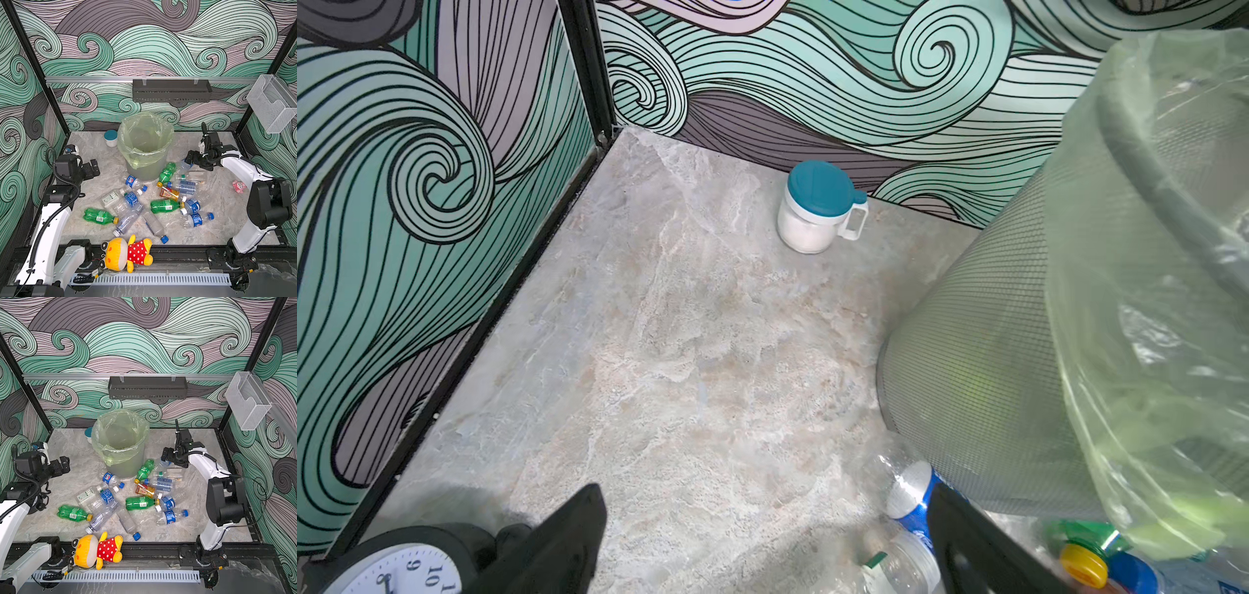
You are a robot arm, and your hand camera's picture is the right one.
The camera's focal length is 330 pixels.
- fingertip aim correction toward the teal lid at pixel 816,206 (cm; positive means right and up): [6.4, 1.0]
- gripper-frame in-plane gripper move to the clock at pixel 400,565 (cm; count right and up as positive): [-24.1, -15.5]
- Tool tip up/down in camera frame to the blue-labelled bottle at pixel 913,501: down
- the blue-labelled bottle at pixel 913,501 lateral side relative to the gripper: right
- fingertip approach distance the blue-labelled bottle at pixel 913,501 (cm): 11.9
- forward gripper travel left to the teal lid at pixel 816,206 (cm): 33.3
